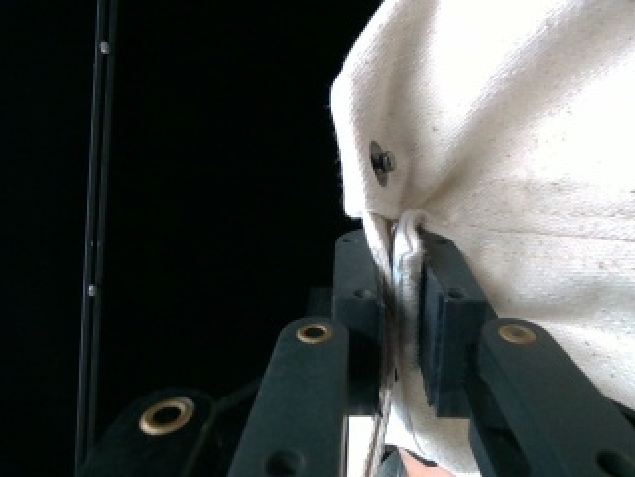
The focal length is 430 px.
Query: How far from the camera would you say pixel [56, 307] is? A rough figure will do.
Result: Pixel [56, 307] sits about 39 in away.
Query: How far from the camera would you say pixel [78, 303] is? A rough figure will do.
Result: Pixel [78, 303] sits about 40 in away.
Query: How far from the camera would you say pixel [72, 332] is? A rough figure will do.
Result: Pixel [72, 332] sits about 40 in away.
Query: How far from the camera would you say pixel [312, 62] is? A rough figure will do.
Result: Pixel [312, 62] sits about 45 in away.
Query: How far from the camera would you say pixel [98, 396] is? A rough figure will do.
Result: Pixel [98, 396] sits about 41 in away.
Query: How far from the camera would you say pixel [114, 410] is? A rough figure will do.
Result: Pixel [114, 410] sits about 42 in away.
